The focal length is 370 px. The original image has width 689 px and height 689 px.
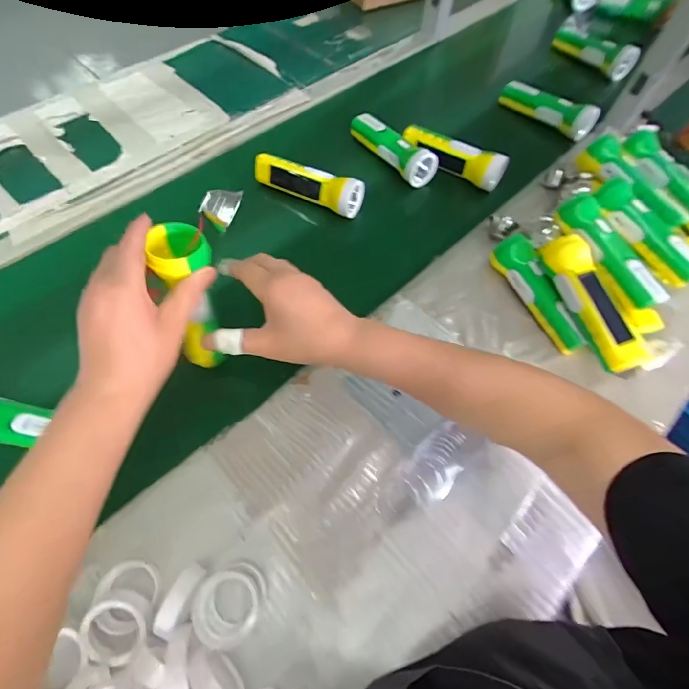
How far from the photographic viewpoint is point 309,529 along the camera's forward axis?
0.363 m

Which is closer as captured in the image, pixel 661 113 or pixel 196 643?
pixel 196 643

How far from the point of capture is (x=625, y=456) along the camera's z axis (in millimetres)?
259

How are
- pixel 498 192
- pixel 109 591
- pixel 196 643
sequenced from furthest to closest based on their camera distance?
pixel 498 192, pixel 109 591, pixel 196 643

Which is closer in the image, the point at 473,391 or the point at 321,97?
the point at 473,391

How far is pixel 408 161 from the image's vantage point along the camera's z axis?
0.577 meters

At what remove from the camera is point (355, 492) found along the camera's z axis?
0.376m

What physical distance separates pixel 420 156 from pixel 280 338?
0.415 m

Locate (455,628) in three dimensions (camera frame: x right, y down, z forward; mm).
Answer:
(98, 252, 328)

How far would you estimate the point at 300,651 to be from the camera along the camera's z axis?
12.70 inches

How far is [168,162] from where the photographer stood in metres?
0.611

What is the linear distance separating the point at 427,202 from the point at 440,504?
46.6 centimetres

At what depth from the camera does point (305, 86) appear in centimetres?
71.6

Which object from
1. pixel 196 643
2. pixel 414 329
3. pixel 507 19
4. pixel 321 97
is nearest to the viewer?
pixel 196 643

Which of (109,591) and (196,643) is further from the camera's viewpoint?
(109,591)

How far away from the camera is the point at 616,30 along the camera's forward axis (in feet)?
3.272

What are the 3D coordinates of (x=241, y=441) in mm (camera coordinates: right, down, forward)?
(-110, 105, 399)

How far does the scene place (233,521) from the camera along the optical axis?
1.191 feet

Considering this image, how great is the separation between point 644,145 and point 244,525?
0.726 metres

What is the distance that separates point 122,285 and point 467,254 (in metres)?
0.428

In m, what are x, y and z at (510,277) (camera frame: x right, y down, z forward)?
(0.217, -0.087, 0.487)

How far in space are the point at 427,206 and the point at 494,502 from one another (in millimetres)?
454

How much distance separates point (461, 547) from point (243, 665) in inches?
8.59
